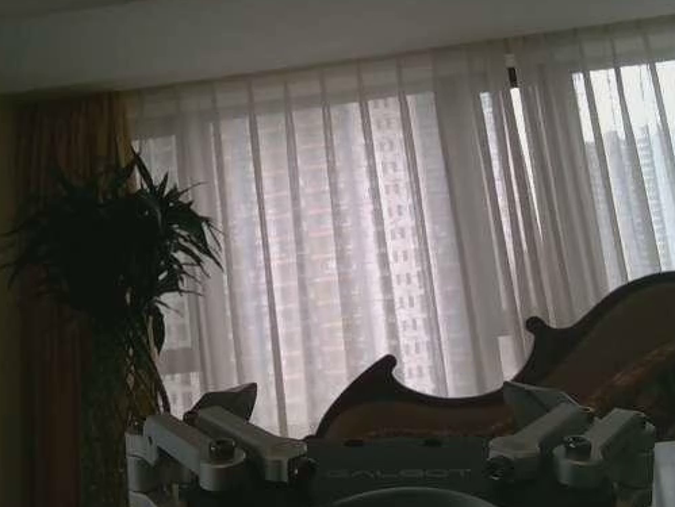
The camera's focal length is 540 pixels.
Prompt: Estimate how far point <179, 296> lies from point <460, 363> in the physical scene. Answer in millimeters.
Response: about 1401 mm

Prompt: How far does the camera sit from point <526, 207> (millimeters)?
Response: about 2584 mm

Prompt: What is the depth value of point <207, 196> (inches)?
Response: about 106.7 in

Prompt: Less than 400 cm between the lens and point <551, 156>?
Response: yep

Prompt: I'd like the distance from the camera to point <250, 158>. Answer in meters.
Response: about 2.712 m

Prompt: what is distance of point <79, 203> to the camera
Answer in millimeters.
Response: about 1824 mm

